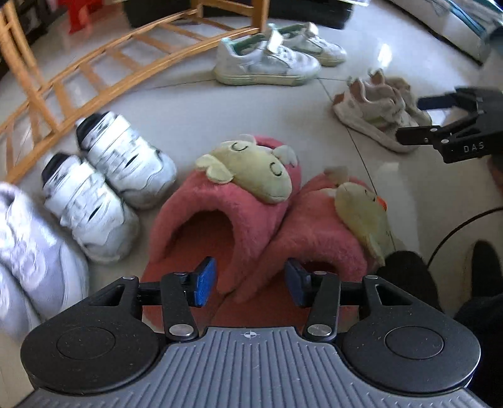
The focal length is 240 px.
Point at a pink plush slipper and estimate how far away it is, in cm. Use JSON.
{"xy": [207, 204], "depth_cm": 16.6}
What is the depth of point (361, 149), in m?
0.309
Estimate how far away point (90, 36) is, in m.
0.495
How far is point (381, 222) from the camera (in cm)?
17.5
